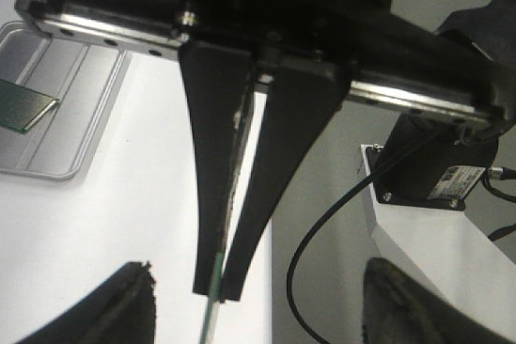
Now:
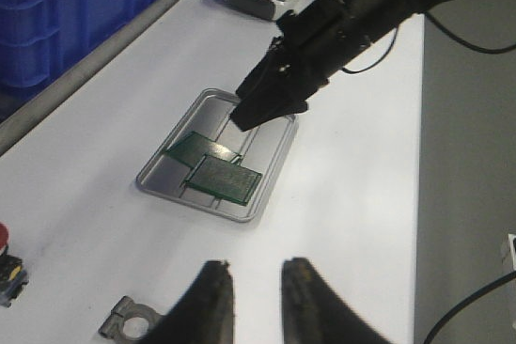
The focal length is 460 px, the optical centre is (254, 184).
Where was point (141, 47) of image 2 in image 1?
out of view
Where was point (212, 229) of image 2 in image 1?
[24, 194]
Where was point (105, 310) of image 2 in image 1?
out of view
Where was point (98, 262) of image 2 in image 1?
out of view
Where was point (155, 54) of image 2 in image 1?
out of view
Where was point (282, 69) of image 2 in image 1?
out of view
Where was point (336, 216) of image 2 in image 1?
[180, 154]
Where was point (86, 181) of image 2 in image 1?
out of view
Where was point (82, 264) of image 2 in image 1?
out of view
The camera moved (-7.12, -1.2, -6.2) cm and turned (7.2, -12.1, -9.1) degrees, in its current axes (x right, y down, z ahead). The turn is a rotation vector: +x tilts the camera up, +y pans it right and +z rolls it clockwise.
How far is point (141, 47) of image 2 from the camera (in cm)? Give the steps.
In image 1: out of view, so can't triangulate
Estimated depth ≈ 77.7 cm
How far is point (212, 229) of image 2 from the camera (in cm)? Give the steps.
In image 1: (24, 194)
Lens distortion: small
Without the rotation = (24, 194) rotated by (-7.2, 12.1, 9.1) degrees = (131, 223)
Shift in x = 131 − 212 = -81 px
Pixels from centre = 131 − 254 = -123 px
Depth = (focal length × move right − pixels from centre × move ahead) ÷ shift = (460 × (-7.12) − (-123) × (-6.2)) ÷ (-81) = (-3275.2 − 762.6) ÷ (-81) = -4037.8 ÷ (-81) = 49.8 cm
